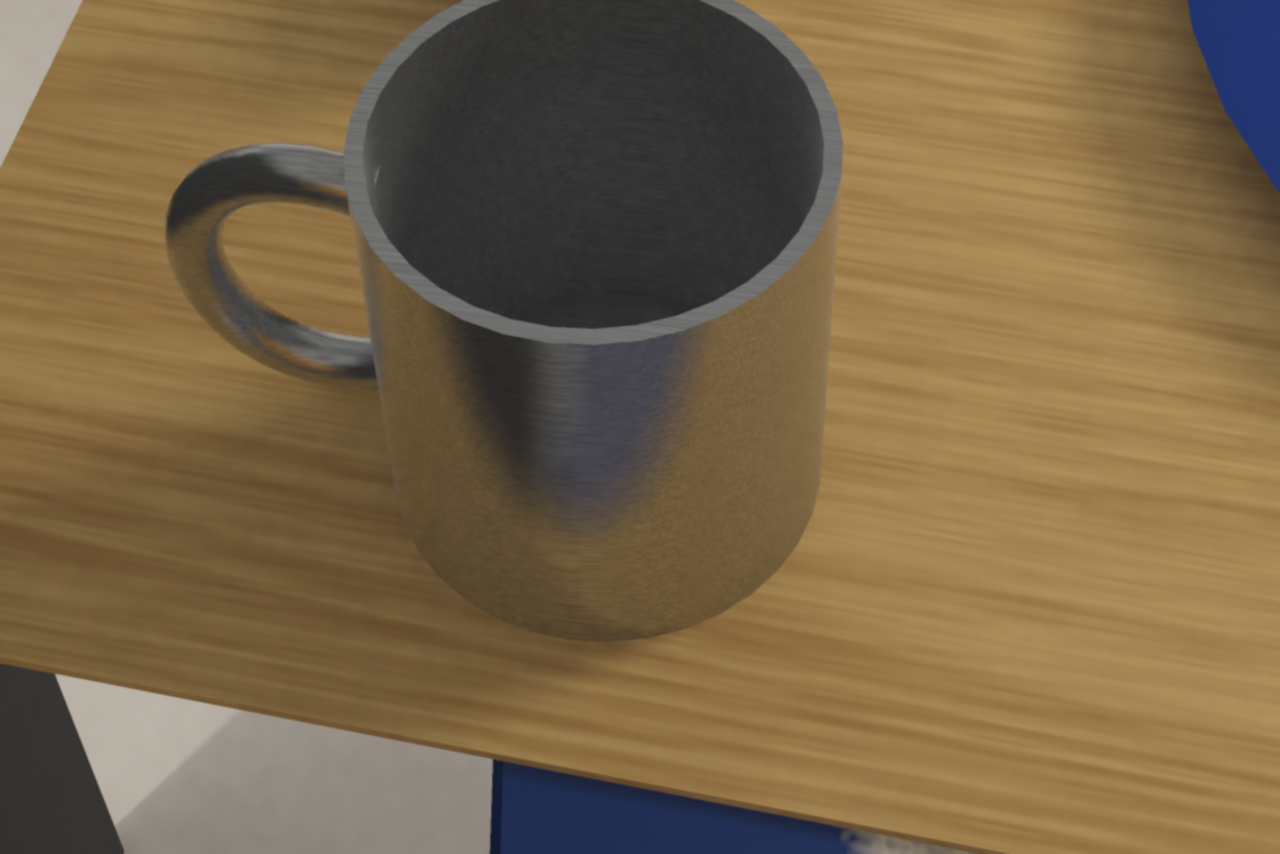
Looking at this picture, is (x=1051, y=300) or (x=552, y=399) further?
(x=1051, y=300)

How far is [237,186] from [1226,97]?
20.1cm

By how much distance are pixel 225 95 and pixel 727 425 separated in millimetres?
171

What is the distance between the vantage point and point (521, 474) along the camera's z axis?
42.0cm

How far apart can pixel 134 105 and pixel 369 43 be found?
50mm

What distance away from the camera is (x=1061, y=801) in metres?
0.44

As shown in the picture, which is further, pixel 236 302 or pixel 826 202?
pixel 236 302

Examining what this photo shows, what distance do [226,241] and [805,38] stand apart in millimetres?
128

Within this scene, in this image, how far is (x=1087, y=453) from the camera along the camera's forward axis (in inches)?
18.92

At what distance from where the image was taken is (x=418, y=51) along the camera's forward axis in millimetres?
426

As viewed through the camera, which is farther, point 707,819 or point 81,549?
point 81,549

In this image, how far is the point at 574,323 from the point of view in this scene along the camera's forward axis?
49.5 cm

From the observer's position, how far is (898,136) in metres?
0.53

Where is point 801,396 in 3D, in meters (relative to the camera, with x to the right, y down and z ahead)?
(0.027, -0.005, 0.431)

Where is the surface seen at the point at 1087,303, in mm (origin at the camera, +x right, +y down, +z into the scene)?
(86, -24, 501)

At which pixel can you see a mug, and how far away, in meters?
(571, 228), 0.484 meters

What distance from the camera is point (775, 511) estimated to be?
449 millimetres

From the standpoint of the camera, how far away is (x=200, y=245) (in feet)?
1.45
